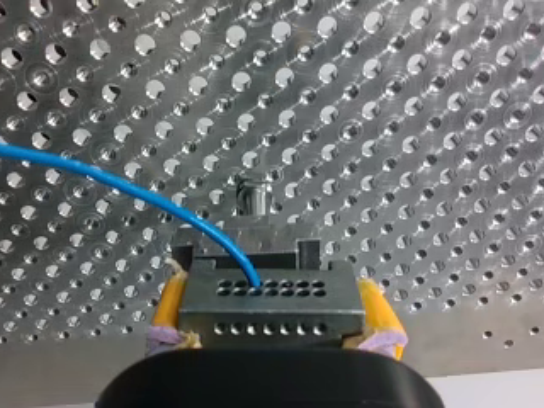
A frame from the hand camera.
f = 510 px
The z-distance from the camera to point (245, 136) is 25 centimetres.
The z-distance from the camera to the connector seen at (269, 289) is 12 centimetres.
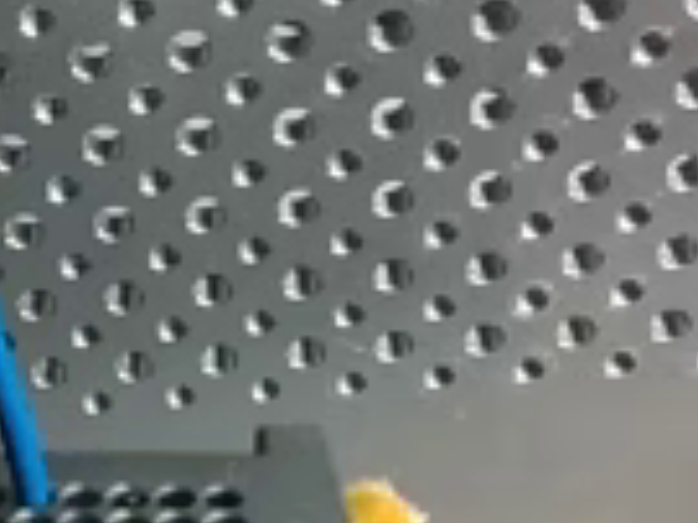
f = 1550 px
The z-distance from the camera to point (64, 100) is 32 centimetres.
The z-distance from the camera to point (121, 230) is 34 centimetres.
